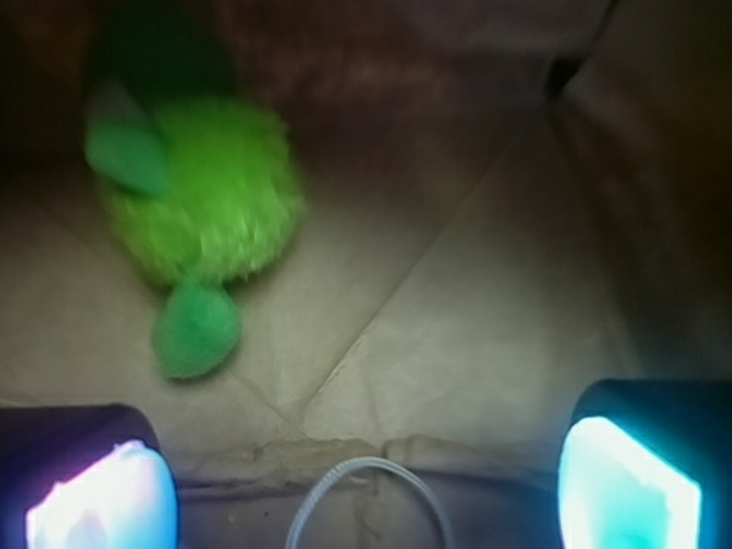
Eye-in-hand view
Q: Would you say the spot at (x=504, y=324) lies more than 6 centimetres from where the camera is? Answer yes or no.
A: yes
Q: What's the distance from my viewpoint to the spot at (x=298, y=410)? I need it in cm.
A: I'd estimate 10.7 centimetres.
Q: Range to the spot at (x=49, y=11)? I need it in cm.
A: Its depth is about 9.7 centimetres.
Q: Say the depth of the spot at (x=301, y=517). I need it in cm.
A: Approximately 9.8 centimetres.
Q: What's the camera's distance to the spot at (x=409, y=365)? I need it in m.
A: That's 0.111 metres.
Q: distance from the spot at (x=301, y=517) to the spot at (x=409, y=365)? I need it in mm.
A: I'd say 38 millimetres.
